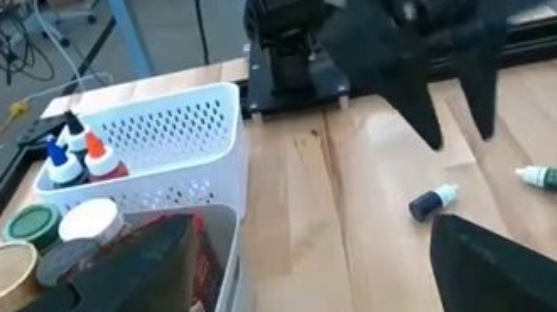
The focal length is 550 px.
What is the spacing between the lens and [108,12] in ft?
12.731

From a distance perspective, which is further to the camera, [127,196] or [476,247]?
[127,196]

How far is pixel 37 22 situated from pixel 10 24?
21.3 cm

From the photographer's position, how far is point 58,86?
3.144 meters

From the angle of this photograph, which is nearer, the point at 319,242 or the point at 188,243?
the point at 188,243

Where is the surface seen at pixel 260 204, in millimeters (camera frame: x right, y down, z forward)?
(-18, 49, 546)

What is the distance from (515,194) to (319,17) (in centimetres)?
28.4

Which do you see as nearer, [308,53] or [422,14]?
[422,14]

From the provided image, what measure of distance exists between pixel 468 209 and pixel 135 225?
283 millimetres

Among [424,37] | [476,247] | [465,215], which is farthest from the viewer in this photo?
[465,215]

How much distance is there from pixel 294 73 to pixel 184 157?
16.7 centimetres

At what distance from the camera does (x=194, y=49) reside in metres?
3.098

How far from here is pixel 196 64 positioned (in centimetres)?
291.7

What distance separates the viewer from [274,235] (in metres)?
0.505

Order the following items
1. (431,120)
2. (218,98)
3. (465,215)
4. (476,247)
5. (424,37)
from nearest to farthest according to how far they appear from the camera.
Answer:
1. (476,247)
2. (424,37)
3. (431,120)
4. (465,215)
5. (218,98)

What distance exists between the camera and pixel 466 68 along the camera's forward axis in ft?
1.198

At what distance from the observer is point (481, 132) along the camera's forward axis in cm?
38.9

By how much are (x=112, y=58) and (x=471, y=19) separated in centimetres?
324.2

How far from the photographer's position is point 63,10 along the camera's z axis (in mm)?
3922

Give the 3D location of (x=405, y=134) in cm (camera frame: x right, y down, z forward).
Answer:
(13.7, -2.4, 59.1)

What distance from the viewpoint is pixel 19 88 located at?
3.259 metres

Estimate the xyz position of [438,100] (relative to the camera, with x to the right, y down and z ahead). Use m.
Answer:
(0.183, -0.064, 0.632)

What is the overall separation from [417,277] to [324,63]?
0.344m
